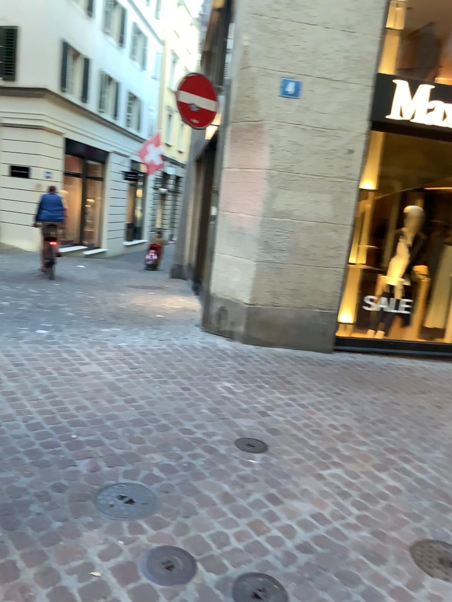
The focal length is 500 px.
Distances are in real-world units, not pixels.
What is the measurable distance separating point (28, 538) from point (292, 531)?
106 cm

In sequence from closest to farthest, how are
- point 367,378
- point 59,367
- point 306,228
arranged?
1. point 59,367
2. point 367,378
3. point 306,228

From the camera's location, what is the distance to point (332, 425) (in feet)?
11.1

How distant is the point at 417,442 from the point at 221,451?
4.72 feet

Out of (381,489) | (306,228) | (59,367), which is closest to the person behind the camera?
(381,489)

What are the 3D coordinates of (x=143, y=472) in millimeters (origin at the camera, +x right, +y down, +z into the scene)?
(-393, 861, 2414)

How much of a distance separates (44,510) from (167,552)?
534 millimetres

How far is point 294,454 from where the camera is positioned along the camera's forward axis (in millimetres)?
2885

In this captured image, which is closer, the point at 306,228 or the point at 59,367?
the point at 59,367

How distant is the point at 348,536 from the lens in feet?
7.16

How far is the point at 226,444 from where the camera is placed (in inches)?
112

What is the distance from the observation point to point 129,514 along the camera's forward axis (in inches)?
81.8

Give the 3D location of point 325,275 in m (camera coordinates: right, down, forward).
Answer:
(0.98, -0.19, 4.93)

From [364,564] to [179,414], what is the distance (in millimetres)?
1478

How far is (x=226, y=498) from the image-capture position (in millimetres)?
2311

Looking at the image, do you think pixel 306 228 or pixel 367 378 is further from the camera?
pixel 306 228

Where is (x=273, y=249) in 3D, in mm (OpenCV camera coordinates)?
(479, -451, 4996)

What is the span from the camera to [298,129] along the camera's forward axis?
4758 mm

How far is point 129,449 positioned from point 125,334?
2.22 meters

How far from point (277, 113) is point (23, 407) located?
11.5 ft

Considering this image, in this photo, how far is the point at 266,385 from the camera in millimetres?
3996

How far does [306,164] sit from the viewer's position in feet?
15.7
